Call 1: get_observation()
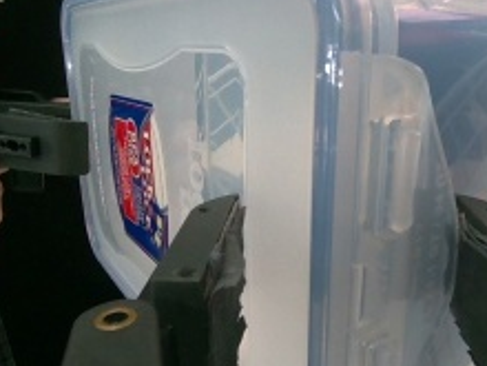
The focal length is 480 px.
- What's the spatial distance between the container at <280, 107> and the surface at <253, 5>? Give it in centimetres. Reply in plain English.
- Estimated: 2.1 cm.
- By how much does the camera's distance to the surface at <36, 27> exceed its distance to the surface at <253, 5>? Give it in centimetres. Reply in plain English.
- 101.4 cm.
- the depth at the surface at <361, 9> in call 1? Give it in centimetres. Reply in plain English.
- Maybe 7.4 cm.
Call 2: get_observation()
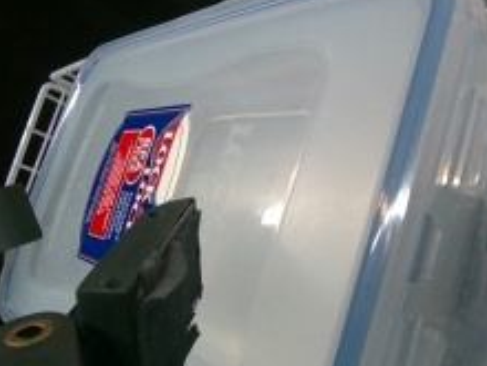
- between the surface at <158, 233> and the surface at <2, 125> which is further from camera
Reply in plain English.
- The surface at <2, 125> lies farther out.
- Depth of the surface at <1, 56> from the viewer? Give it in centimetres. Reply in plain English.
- 117.5 cm, roughly.
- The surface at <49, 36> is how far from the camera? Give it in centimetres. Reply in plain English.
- Close to 123.4 cm.
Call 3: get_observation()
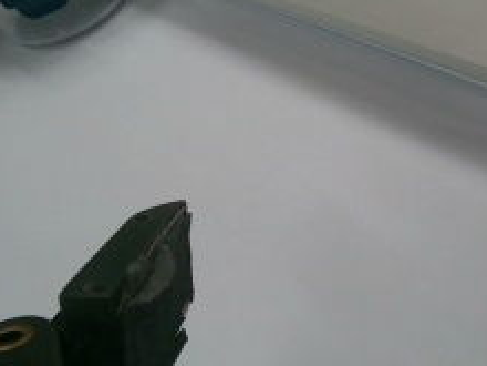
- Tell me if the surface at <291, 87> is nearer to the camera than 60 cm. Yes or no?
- yes
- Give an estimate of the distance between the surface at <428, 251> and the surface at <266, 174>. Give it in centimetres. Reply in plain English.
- That's roughly 9.8 cm.
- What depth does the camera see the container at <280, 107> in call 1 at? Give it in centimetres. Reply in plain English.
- It's 9.0 cm away.
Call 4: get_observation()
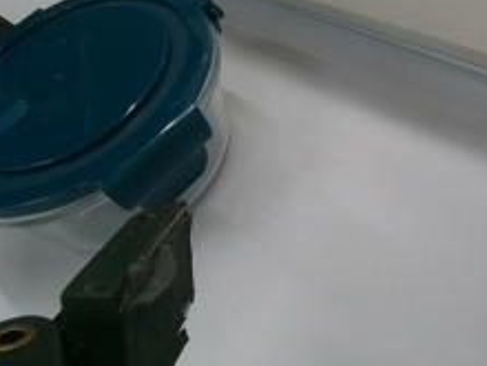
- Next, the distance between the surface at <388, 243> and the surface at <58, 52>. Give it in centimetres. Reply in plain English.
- Looks like 18.4 cm.
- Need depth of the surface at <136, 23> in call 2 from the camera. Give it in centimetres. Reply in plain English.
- Approximately 135.3 cm.
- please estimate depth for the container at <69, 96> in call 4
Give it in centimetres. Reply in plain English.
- Its depth is about 22.7 cm.
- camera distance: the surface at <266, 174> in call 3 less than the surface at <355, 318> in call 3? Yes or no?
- no
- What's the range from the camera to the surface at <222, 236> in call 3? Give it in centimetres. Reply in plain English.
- It's about 25.2 cm away.
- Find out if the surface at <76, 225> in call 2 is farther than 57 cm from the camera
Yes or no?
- no
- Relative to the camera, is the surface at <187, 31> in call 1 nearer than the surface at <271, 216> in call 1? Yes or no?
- no
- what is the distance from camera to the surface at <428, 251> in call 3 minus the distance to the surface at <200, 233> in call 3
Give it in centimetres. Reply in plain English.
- Depth difference is -4.9 cm.
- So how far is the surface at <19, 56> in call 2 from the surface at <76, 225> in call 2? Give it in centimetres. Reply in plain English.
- About 108.4 cm, straight-line.
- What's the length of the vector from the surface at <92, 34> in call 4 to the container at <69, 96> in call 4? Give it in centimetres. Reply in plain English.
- Straight line: 4.2 cm.
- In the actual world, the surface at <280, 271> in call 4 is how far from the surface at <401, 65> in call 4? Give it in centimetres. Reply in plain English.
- Straight line: 13.9 cm.
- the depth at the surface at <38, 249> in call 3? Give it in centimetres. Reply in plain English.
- Somewhere near 28.9 cm.
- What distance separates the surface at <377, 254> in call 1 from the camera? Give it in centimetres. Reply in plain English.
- That's 8.3 cm.
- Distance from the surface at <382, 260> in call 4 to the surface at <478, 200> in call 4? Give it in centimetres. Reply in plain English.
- Around 5.2 cm.
